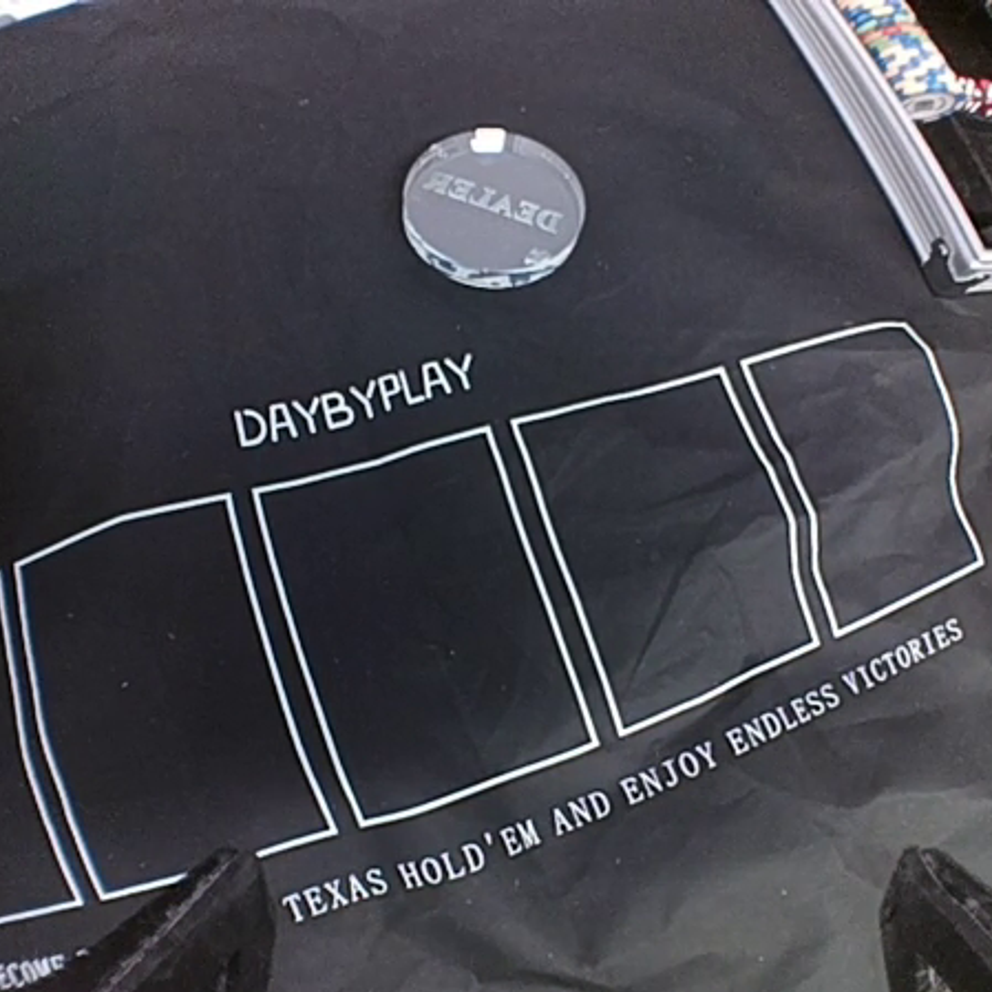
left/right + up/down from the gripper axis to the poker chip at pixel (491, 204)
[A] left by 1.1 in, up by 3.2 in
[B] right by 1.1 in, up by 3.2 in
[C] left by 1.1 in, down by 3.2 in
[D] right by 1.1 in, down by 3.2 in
[A]
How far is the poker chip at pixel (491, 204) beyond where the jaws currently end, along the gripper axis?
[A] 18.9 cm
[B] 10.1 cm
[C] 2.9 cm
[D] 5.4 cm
[A]
